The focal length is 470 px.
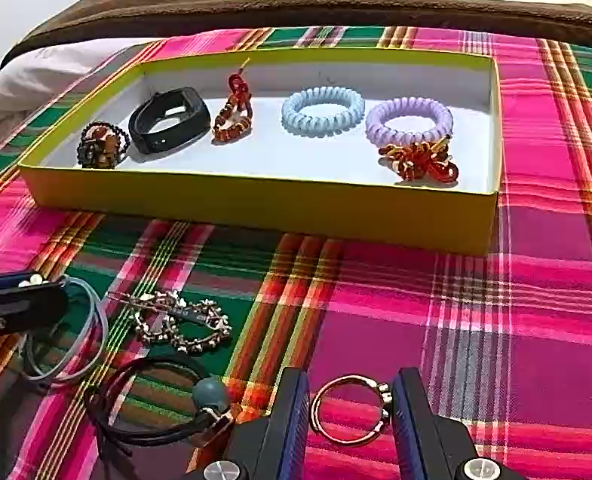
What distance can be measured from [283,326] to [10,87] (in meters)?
0.776

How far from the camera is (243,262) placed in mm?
205

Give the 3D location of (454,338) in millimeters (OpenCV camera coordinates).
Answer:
(57, 36, 159)

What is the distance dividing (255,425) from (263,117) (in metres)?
0.237

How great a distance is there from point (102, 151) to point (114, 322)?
128mm

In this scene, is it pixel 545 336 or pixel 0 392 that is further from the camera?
pixel 0 392

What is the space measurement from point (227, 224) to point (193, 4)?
0.547m

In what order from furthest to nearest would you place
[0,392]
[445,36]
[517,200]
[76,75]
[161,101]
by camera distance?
[76,75] > [445,36] > [161,101] > [517,200] > [0,392]

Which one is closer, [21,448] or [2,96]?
[21,448]

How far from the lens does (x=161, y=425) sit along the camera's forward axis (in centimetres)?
15.3

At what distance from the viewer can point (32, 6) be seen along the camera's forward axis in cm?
136.2

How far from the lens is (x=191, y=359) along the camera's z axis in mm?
171

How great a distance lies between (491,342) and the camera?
15.5 cm

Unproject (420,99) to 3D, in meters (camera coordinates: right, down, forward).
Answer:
(0.075, -0.088, 0.271)

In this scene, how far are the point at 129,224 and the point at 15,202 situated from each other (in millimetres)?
121

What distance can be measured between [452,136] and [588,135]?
0.290 ft

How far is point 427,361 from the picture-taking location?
15.5 cm

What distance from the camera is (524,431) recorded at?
0.419 feet

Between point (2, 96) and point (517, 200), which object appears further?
point (2, 96)

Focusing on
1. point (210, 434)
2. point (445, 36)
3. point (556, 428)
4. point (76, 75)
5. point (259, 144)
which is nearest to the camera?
point (556, 428)

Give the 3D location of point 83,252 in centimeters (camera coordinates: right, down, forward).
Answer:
(-11.4, 0.5, 23.1)

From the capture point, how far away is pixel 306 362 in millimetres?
163

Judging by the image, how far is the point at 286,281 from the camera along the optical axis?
0.631 feet
